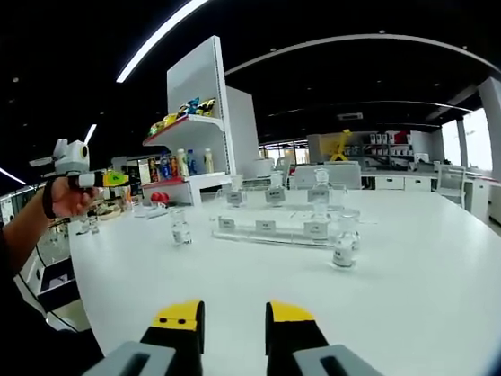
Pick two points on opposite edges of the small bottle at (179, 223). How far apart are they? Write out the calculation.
Real size ≈ 8.8 cm
Edges: (177, 209), (183, 243)
Size in the image = √((183 − 177)² + (243 − 209)²) = 35 px
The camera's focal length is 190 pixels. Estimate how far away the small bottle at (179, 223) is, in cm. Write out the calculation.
Depth = focal length × real size / size in the image = 190 × 8.8 / 35 = 47.8 cm
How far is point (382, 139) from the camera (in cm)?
396.8
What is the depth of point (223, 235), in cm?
49.3
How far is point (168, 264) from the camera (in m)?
0.371
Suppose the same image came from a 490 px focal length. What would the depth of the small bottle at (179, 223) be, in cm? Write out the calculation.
Depth = focal length × real size / size in the image = 490 × 8.8 / 35 = 123.2 cm
